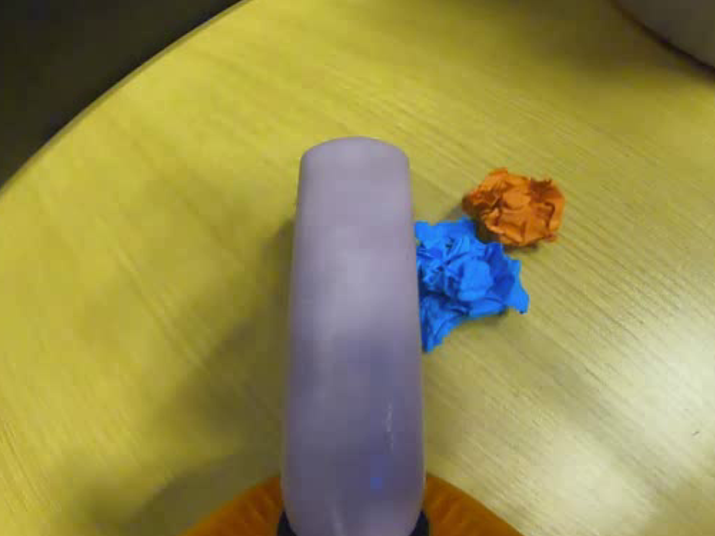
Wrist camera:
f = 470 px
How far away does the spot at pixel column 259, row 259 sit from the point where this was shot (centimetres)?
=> 20.2 cm.
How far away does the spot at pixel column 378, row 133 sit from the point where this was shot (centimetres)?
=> 22.1 cm.
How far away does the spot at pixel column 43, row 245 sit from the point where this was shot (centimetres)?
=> 22.7 cm.
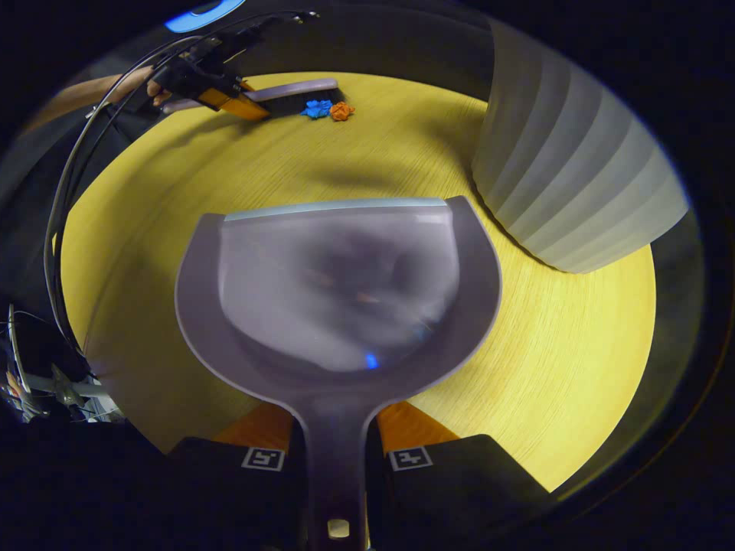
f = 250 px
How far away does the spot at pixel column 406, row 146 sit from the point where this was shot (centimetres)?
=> 26.7 cm.
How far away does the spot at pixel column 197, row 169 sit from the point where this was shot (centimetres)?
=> 26.2 cm.
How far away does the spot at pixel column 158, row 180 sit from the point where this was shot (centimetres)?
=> 26.1 cm.
